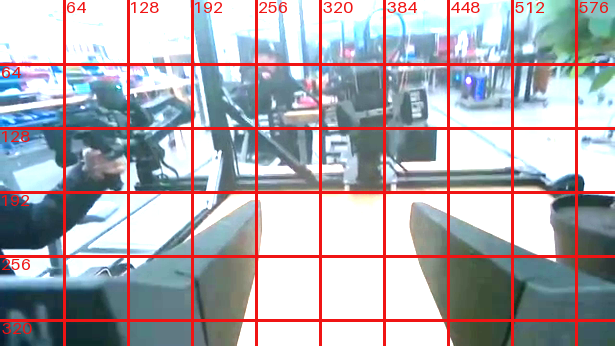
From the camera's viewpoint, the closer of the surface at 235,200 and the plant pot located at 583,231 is the plant pot located at 583,231.
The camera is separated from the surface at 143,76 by 4.29 metres.
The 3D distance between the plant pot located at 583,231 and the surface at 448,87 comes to 4.86 metres.
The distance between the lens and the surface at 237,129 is 0.76 metres.
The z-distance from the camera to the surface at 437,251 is 0.09 metres.
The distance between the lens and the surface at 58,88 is 3.49 metres.
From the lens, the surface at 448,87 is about 4.65 metres away.
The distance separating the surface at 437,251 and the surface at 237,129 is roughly 0.72 metres.
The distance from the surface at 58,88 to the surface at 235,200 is 3.94 metres.
